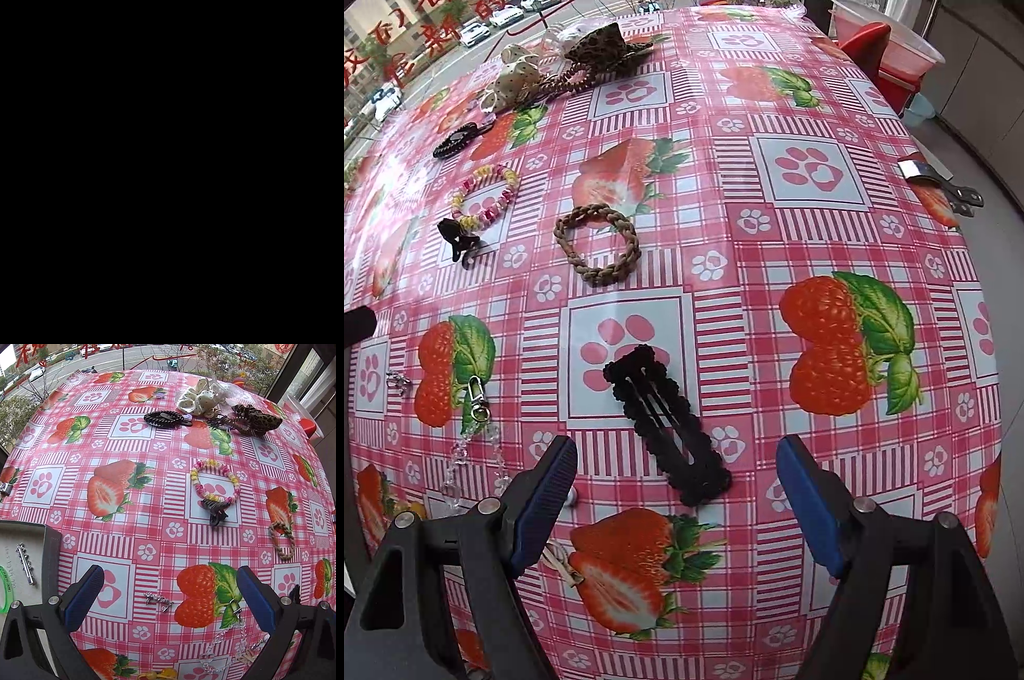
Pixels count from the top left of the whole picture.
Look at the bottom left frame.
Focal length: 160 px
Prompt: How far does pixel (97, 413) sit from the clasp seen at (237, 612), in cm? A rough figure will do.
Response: 39

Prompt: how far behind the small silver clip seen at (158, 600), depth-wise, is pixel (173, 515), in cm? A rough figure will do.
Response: 4

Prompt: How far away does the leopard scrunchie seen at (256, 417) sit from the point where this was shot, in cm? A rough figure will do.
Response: 22

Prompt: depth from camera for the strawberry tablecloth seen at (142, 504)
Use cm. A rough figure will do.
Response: 19

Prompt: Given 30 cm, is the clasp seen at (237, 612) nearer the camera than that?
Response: Yes.

